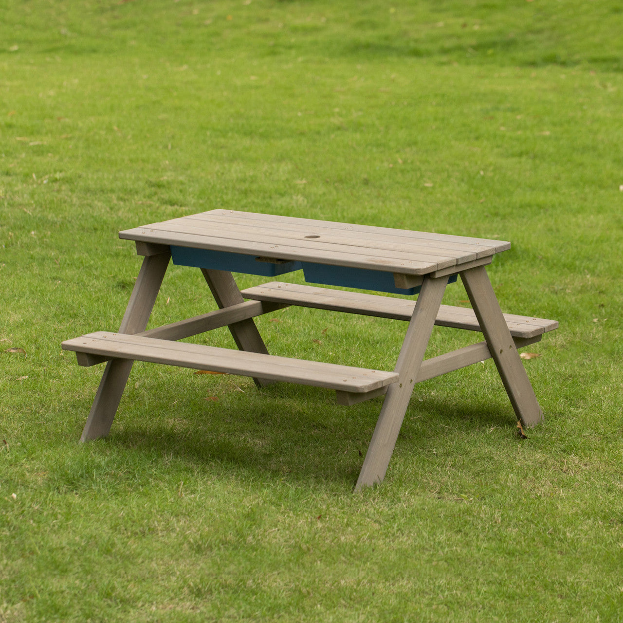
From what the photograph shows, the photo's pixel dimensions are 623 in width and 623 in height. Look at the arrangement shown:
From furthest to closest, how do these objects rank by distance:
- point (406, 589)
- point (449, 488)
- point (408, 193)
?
point (408, 193)
point (449, 488)
point (406, 589)

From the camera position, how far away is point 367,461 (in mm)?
7258

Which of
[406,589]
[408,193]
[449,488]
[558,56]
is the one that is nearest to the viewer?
[406,589]

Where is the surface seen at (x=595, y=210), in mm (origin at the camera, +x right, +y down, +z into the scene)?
(2655, -950, 16656)

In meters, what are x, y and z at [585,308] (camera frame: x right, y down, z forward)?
(1.89, -0.02, 12.30)

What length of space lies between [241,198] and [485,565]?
417 inches

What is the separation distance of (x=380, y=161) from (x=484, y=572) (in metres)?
13.1

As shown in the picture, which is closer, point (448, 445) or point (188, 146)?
point (448, 445)

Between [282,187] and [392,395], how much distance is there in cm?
1003

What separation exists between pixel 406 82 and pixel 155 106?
14.5ft

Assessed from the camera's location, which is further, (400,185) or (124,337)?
(400,185)

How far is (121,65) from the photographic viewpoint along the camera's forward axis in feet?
91.2

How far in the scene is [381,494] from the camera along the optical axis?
7.20 m

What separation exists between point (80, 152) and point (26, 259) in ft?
17.6

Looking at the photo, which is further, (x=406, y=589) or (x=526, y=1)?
(x=526, y=1)

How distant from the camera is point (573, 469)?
7.81 m

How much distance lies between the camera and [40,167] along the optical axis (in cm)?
1748

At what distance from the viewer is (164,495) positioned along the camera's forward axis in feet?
23.2

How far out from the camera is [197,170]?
1794 cm

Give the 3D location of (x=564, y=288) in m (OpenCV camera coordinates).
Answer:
(1.86, -0.17, 13.09)

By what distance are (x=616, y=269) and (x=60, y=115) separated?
9.24m

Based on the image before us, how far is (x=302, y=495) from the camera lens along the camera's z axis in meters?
7.17

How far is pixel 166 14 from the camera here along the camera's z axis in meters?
35.6
